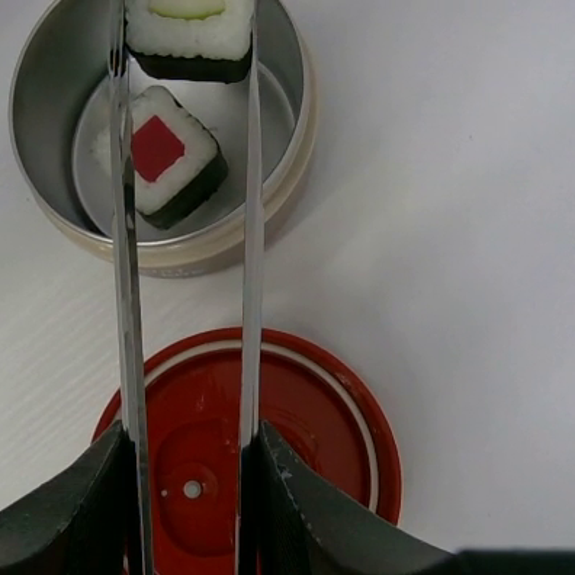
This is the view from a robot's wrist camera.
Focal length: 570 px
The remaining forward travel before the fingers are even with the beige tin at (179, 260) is 8 centimeters.
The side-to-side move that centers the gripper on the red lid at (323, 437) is 5 centimeters to the right.
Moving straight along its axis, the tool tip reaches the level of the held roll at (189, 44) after 9 centimeters.
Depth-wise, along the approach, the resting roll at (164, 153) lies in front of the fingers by 12 centimeters.
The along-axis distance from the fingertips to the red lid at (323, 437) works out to 4 centimeters.
